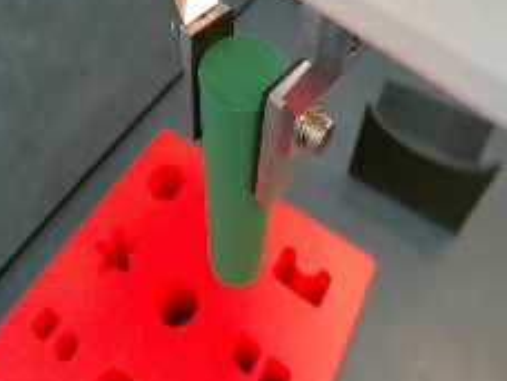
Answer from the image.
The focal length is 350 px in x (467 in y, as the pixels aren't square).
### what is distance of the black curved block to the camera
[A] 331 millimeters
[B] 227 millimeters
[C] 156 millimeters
[A]

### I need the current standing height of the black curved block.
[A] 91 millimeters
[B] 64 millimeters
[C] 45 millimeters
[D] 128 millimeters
[B]

